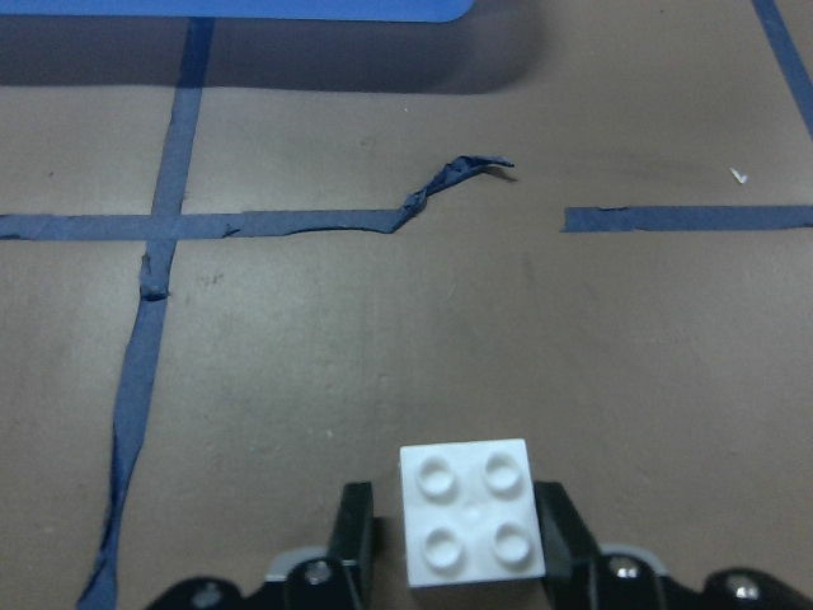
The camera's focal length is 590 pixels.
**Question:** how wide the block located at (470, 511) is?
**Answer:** Approx. 3.1 cm.

